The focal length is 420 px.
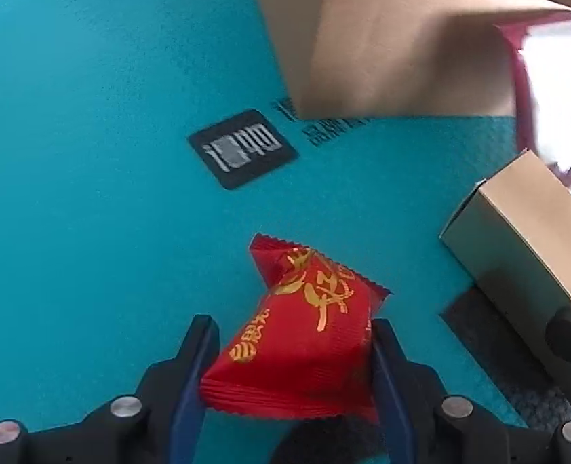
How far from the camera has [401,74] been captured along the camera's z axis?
176mm

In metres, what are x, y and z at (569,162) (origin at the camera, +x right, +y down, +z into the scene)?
(0.134, -0.032, 0.162)

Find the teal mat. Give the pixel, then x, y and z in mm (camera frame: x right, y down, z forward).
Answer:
(51, 100), at (-123, -68, 186)

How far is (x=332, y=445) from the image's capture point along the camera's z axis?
126mm

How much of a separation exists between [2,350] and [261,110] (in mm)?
157

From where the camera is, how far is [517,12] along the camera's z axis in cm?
14.2

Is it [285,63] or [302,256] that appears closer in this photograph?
[302,256]

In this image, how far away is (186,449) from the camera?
0.264 ft

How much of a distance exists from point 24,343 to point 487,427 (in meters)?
0.147

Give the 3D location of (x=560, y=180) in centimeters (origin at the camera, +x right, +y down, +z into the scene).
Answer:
(12.8, -2.3, 16.3)

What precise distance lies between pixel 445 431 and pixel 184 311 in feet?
0.325

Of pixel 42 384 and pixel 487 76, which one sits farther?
pixel 487 76

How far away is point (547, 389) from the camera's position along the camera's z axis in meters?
0.140

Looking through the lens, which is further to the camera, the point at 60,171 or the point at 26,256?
the point at 60,171

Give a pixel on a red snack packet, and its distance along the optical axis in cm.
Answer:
(302,324), 10.7 cm

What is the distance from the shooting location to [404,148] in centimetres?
19.6

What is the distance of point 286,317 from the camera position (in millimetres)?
107

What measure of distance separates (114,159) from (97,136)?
0.059 ft

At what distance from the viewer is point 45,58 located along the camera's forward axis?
0.201 m
